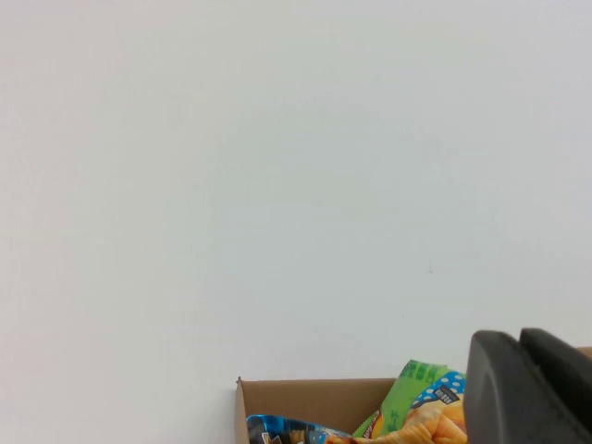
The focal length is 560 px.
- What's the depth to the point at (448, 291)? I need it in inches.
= 24.4
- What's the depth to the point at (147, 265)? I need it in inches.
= 22.9
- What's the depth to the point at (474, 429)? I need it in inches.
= 4.3
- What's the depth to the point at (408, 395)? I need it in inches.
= 19.5
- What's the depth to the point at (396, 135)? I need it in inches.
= 24.7
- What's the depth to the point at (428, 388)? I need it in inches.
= 18.8
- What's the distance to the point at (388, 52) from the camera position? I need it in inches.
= 25.0
